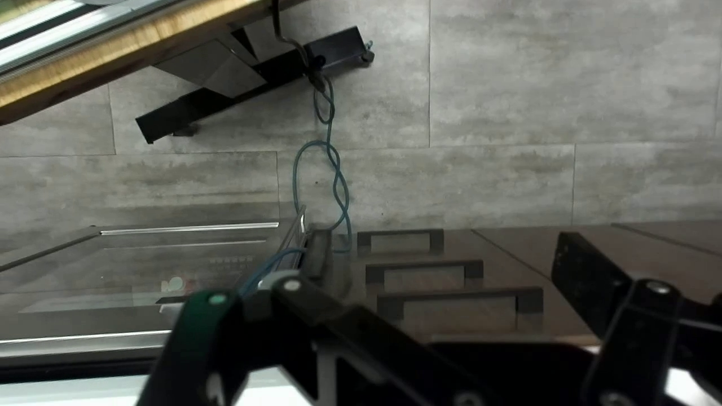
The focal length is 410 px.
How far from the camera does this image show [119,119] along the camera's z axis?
4.027 feet

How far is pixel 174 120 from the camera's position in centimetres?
111.3

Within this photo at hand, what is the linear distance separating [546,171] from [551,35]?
15.89 inches

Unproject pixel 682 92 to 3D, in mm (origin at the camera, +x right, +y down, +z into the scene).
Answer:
(986, -348, 1279)

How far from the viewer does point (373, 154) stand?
1.26 metres

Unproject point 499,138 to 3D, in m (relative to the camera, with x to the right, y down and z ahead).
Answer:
(0.418, -0.204, 1.272)

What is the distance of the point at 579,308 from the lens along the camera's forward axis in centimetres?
14.1

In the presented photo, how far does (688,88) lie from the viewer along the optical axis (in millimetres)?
1278

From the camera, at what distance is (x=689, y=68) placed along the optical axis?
49.95 inches

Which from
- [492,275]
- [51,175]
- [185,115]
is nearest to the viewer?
[492,275]

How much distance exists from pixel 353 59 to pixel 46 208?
3.376ft

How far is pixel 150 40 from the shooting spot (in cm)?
47.1

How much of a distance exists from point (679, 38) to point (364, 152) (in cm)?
101.4

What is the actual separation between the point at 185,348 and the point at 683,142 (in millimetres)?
1618

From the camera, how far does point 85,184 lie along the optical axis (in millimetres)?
1253

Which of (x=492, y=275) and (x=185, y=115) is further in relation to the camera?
(x=185, y=115)

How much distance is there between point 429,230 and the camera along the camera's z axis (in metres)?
1.08

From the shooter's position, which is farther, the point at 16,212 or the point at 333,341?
the point at 16,212

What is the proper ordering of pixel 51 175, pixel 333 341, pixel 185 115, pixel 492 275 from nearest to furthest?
pixel 333 341, pixel 492 275, pixel 185 115, pixel 51 175

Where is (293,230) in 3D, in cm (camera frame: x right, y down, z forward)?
(-16.0, 5.9, 94.8)

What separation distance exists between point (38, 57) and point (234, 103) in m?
0.68

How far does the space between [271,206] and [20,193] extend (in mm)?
749

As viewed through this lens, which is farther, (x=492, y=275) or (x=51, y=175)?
(x=51, y=175)
